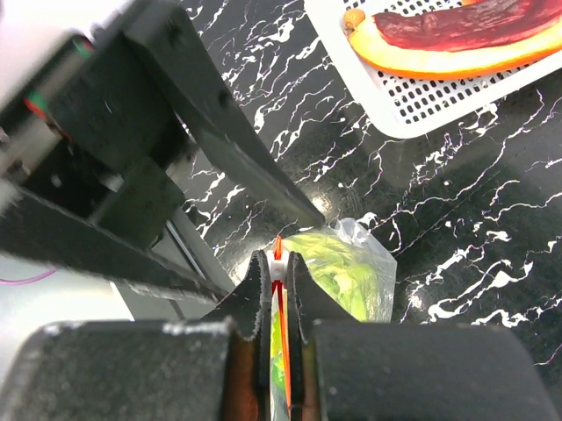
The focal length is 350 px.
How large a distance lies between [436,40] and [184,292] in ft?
1.317

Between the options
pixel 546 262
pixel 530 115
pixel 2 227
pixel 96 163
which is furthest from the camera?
pixel 530 115

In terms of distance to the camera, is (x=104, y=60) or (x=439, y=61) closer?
(x=104, y=60)

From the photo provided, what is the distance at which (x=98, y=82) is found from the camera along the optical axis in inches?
4.77

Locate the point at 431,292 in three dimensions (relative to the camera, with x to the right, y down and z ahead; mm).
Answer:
(169, 90, 392)

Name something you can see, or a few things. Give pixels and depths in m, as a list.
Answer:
- orange-and-maroon slice (457,39): 0.379 m

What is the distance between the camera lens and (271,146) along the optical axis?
1.599 ft

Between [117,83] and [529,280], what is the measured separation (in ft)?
1.374

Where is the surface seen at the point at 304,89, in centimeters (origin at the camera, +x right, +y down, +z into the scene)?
(2.8, -17.8, 48.6)

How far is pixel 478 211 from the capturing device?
39.1 cm

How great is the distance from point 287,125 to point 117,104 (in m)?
0.369

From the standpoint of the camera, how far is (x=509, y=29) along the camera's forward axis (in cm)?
34.9

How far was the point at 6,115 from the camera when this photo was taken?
111 mm

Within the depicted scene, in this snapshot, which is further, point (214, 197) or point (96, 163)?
point (214, 197)

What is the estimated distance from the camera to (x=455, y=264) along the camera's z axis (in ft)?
1.276

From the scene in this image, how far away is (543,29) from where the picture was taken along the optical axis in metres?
0.330

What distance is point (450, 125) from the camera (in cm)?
41.5

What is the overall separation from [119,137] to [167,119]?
2.6 cm
